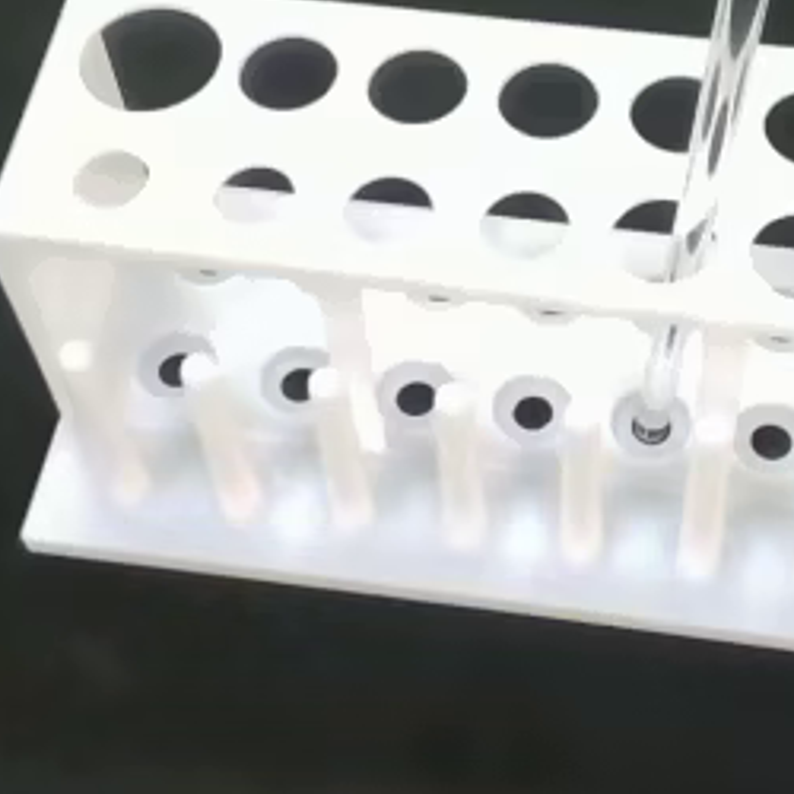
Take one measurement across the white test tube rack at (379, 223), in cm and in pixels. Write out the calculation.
Real size ~ 13.2 cm
Opposite edges: (514, 610), (573, 28)
Size in pixels = sqrt((573 - 514)**2 + (610 - 28)**2) = 585 px
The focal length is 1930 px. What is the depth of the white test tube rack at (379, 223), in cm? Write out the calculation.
Distance = focal length * real size / size in pixels = 1930 * 13.2 / 585 = 43.5 cm
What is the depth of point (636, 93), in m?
0.414
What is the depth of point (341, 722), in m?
0.427
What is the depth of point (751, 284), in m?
0.386
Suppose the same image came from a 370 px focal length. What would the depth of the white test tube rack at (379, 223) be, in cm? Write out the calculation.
Distance = focal length * real size / size in pixels = 370 * 13.2 / 585 = 8.3 cm
